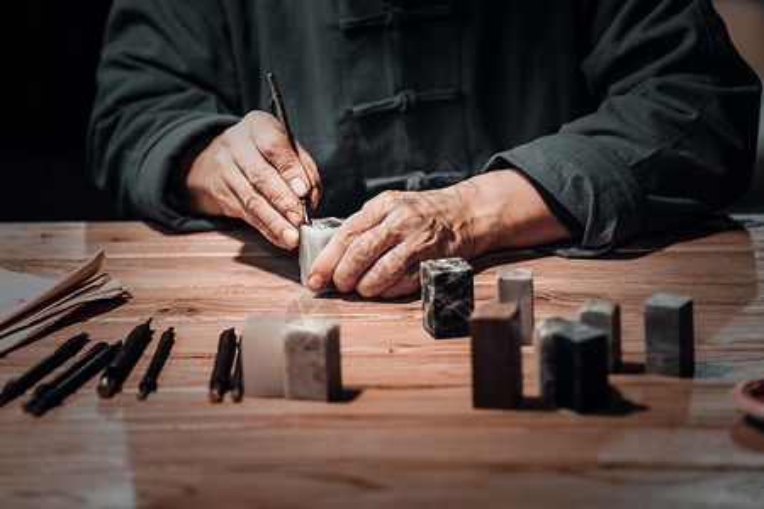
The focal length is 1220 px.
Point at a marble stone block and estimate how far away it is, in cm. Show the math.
Pixel: (496, 357)
Edges: (493, 302), (498, 408)
Size in the image = √((498 − 493)² + (408 − 302)²) = 106 px
Actual size ≈ 6.8 cm
Depth = focal length × actual size / size in the image = 1220 × 6.8 / 106 = 78.3 cm
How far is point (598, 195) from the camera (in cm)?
107.6
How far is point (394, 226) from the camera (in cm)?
100.5
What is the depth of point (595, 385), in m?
0.783
